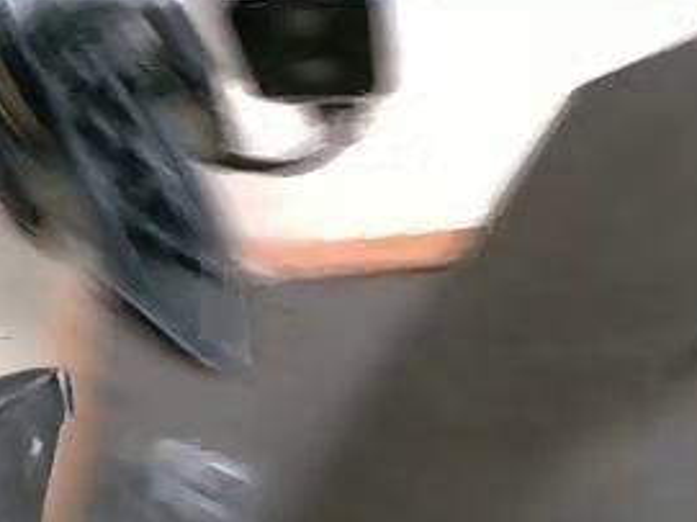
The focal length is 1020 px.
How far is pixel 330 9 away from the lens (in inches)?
10.33

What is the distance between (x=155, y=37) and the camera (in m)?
0.250

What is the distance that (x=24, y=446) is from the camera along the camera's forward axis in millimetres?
88

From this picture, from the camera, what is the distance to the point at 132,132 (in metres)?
0.245

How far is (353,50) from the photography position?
271 millimetres

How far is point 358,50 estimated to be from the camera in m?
0.271

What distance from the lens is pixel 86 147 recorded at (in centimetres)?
24.1

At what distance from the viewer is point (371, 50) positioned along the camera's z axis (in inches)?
10.65
